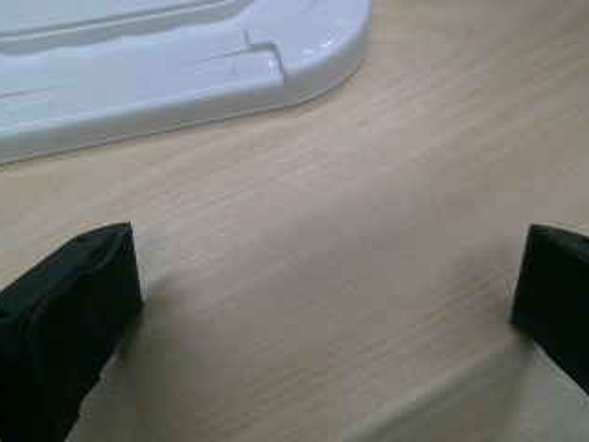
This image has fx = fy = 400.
Query: camera to point <461, 293> distance pls
Result: 10.1 cm
Query: Which is more close to camera, point <442, 78> or point <378, 269>?
Result: point <378, 269>
Query: How far into the scene is point <556, 280>, counting from the camera?
Result: 7.4 cm
